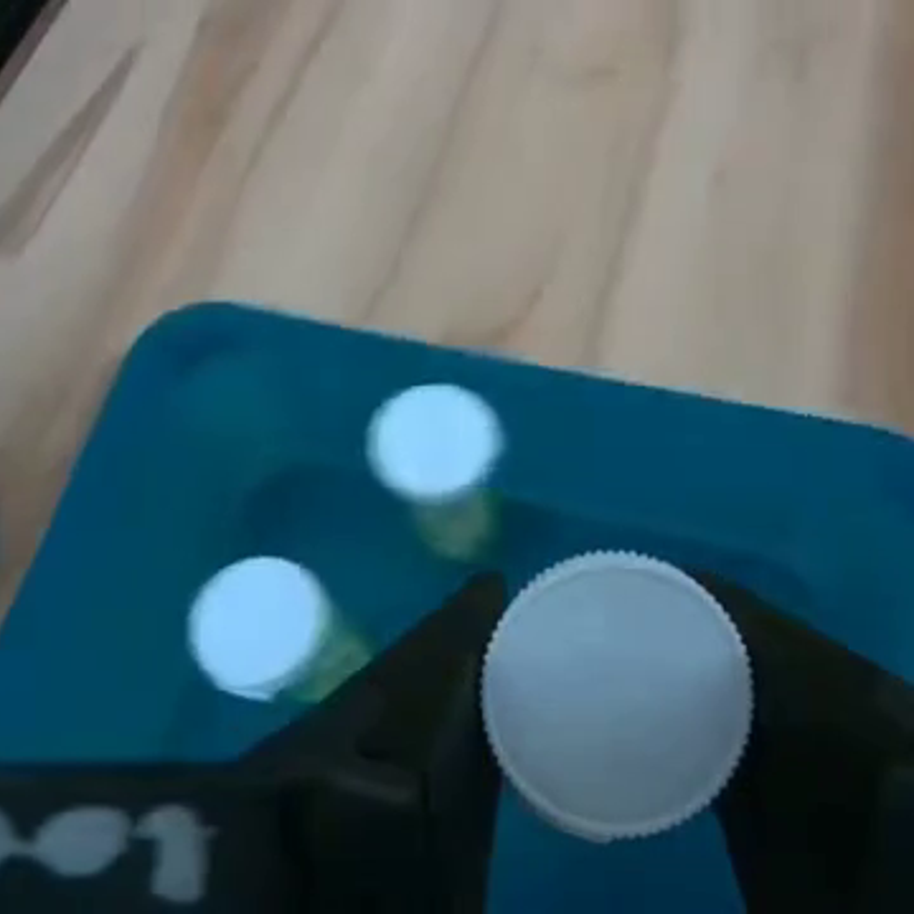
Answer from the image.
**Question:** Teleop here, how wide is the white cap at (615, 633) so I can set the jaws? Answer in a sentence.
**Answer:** The white cap at (615, 633) is approximately 26mm in width.

